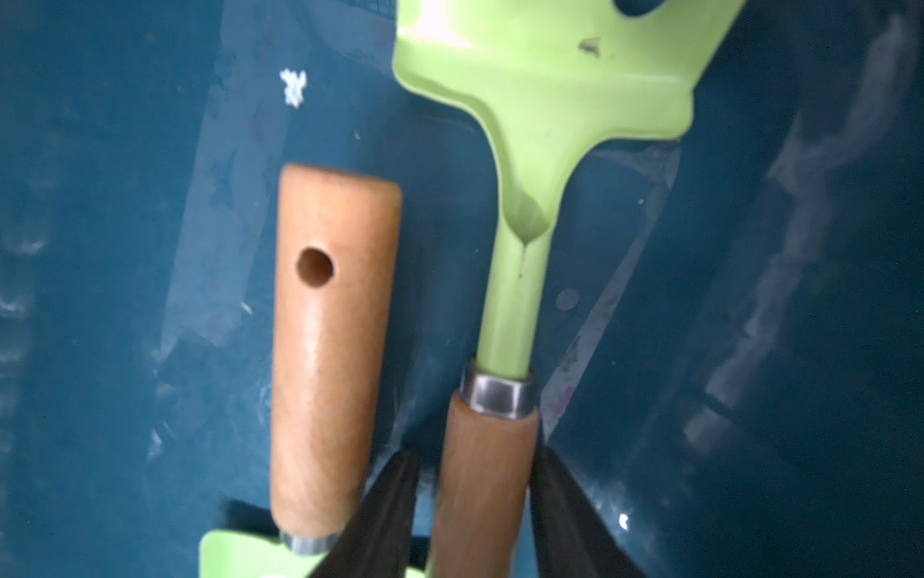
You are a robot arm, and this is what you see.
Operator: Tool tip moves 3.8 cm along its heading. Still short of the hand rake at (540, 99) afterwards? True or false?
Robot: False.
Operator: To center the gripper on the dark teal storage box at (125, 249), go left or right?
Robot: Left.
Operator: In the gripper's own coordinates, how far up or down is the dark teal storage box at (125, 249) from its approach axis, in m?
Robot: Up: 0.058 m.
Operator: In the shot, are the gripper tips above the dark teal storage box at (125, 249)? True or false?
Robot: False.
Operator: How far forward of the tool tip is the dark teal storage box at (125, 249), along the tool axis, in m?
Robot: 0.017 m.
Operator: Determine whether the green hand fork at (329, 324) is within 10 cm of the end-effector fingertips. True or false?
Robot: True.
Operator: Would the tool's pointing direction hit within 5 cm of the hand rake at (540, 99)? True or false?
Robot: False.
